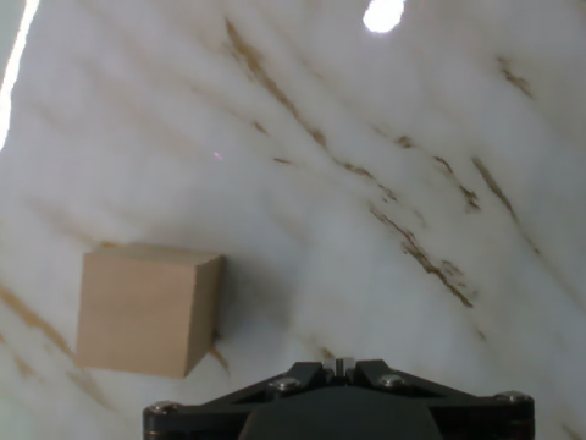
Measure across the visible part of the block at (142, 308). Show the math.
Real size ≈ 7.3 cm
Edges: (81, 302), (217, 317)
Size in pixels = √((217 - 81)² + (317 - 302)²) = 137 px
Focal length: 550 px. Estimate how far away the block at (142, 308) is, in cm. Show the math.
Depth = focal length · real size / size in pixels = 550 · 7.3 / 137 = 29.3 cm
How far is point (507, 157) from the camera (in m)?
0.326
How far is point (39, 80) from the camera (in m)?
0.323
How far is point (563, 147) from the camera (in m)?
0.327
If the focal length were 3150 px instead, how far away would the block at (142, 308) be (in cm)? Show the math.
Depth = focal length · real size / size in pixels = 3150 · 7.3 / 137 = 167.8 cm
